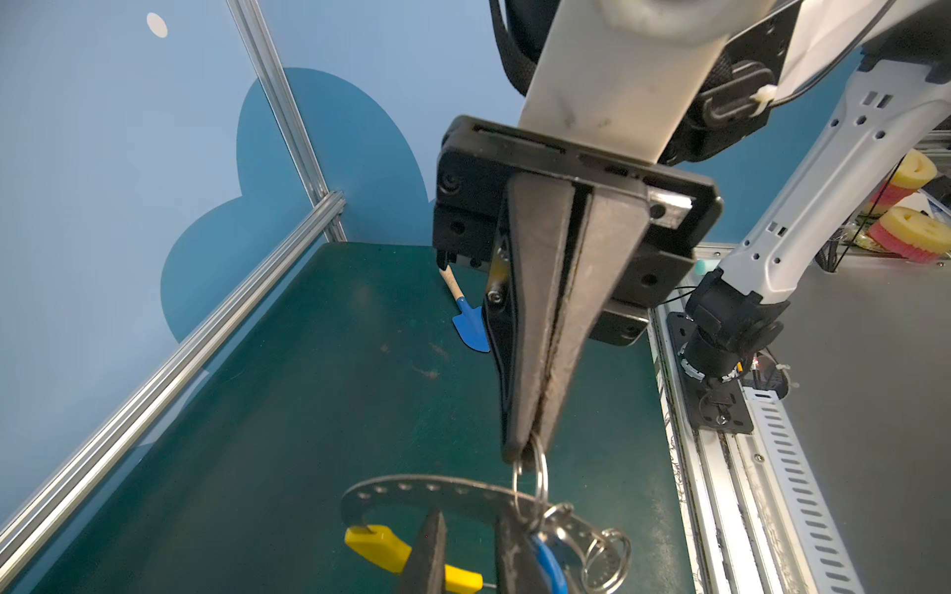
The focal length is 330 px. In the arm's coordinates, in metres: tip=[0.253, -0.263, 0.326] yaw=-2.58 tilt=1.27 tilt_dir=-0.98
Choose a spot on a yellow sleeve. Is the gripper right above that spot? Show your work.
Yellow sleeve: pixel (391, 553)
Where the gripper would land: (470, 506)
Error right in the image ≈ -0.026 m
Error up in the image ≈ -0.006 m
Image right, in the arm's axes = (cos(yaw), sin(yaw)) = (cos(-2.58), sin(-2.58)) = (-0.846, -0.533)
Image up, in the arm's axes = (-sin(yaw), cos(yaw)) = (0.533, -0.846)
Move = error right * image right + error up * image up = -0.026 * (-0.846, -0.533) + (-0.006) * (0.533, -0.846) = (0.019, 0.019) m
Goal = tip + move = (0.253, -0.263) + (0.019, 0.019) = (0.272, -0.244) m
Distance to move = sqrt(0.019^2 + 0.019^2) = 0.027 m
Lined up (within 0.02 m)? 0.027 >= 0.02, so no
